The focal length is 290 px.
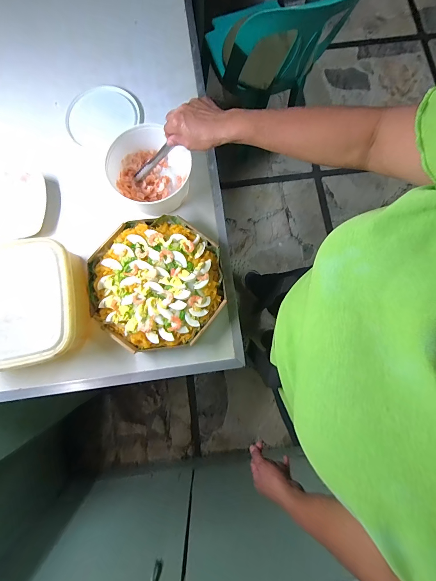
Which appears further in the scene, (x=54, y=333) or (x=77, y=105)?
(x=77, y=105)

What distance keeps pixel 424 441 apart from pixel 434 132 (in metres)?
0.232

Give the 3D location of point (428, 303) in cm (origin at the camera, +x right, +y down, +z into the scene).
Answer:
(13.1, 0.5, 18.6)

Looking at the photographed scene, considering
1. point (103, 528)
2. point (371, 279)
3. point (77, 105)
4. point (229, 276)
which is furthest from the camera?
point (229, 276)

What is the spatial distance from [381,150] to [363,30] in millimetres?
1717

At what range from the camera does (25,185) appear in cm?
56.0

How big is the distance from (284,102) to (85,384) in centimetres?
147.6

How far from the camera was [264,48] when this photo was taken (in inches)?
36.69

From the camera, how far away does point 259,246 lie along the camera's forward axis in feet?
4.322

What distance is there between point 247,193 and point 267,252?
0.297 metres

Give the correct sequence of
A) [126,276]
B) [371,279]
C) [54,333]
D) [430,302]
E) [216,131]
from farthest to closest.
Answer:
1. [126,276]
2. [54,333]
3. [216,131]
4. [371,279]
5. [430,302]

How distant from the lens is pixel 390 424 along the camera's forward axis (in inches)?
8.01

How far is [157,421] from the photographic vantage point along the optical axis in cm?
127.6

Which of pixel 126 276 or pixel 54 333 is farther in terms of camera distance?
pixel 126 276

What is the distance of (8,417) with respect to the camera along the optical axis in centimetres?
65.8

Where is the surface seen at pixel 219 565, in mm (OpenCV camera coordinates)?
(-1, 748, 902)

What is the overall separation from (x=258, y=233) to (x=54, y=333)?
1030 millimetres

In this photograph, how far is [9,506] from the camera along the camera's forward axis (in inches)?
35.84

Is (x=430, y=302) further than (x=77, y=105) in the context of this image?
No

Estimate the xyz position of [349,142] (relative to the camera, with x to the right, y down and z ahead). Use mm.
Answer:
(167, -193, 351)

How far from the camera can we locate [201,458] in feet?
3.966

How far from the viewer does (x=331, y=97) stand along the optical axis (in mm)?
1385

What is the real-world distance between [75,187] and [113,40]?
384 millimetres
